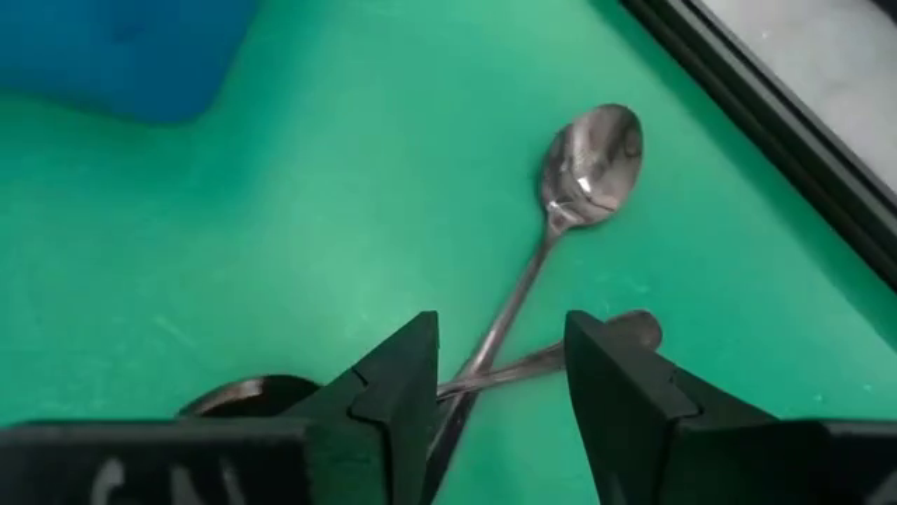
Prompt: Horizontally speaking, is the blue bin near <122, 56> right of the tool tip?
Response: no

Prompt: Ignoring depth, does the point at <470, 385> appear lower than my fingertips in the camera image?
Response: yes

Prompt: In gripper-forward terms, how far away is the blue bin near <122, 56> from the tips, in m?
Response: 0.071 m

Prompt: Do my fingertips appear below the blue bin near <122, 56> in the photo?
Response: yes

